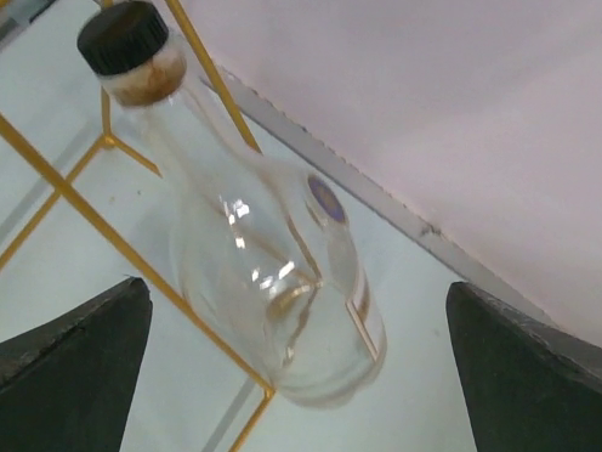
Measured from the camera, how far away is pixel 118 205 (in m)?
0.362

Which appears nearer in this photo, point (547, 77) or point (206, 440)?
point (547, 77)

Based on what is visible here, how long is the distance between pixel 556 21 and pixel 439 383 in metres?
0.275

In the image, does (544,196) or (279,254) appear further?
(544,196)

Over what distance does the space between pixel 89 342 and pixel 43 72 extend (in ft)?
1.057

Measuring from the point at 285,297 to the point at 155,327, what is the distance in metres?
0.141

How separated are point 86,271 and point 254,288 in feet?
0.518

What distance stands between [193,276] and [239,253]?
2.7cm

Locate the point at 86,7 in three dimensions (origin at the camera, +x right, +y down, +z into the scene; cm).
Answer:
(-16.1, -16.3, 39.1)

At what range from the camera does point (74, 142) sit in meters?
0.362

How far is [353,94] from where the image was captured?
375 millimetres

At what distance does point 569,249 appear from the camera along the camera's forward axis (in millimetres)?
384

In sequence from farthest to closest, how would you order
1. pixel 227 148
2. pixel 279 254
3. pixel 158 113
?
pixel 279 254 → pixel 227 148 → pixel 158 113

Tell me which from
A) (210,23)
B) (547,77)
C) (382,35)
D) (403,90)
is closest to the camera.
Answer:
(547,77)

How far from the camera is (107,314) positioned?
0.389 ft

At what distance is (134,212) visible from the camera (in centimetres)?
36.4

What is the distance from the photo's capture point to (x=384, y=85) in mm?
353

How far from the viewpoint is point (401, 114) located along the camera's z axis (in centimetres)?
36.6

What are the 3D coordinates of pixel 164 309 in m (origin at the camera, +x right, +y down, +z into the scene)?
(-0.093, 0.057, 0.354)

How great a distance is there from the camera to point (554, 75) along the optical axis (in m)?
0.281

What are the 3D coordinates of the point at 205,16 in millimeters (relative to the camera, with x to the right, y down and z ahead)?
(-72, -157, 393)

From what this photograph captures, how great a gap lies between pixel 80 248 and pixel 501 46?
0.286m

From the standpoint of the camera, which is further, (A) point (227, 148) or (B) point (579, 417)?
(A) point (227, 148)
